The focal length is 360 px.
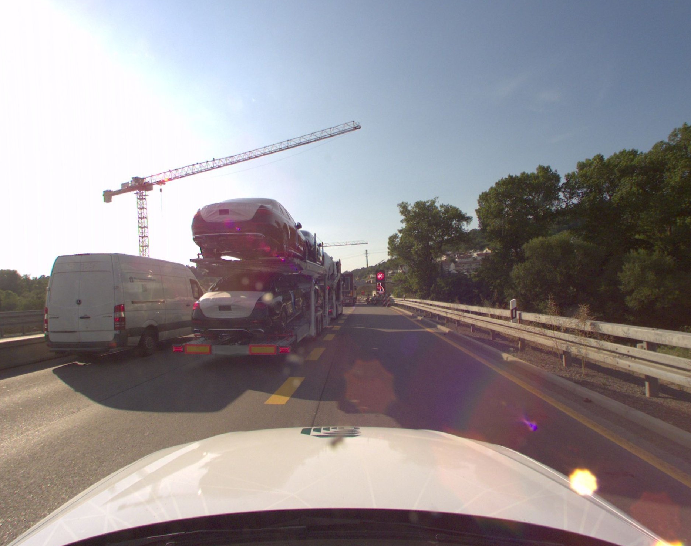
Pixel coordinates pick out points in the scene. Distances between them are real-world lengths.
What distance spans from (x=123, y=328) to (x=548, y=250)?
65.4 metres

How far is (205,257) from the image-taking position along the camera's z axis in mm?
7486

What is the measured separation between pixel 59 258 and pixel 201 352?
12.8 feet

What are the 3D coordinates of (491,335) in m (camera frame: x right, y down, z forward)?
(4.36, 1.88, 11.00)

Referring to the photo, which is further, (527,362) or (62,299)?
(62,299)

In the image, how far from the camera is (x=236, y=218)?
272 inches

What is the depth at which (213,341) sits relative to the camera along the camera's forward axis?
748 cm

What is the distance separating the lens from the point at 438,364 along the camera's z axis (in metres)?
7.29

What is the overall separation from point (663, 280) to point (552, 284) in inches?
552

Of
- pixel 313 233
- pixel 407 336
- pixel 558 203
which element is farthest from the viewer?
pixel 558 203

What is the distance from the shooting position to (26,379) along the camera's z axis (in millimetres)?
6434

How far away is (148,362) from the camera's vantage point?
7.82m

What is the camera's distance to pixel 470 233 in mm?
77451

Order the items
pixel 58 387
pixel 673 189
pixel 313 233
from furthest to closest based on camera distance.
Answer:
pixel 673 189 → pixel 313 233 → pixel 58 387

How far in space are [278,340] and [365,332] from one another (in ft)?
20.8

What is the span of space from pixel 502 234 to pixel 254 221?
78.6m

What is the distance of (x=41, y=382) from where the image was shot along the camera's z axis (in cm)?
617

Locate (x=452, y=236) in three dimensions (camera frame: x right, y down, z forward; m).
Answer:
(22.89, -7.57, 80.19)

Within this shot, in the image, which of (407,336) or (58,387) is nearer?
(58,387)

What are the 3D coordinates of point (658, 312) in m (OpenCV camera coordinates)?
(50.89, 6.51, 61.56)

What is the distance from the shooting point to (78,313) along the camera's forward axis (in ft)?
24.1

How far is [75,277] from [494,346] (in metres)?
9.81

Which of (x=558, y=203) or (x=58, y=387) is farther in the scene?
(x=558, y=203)
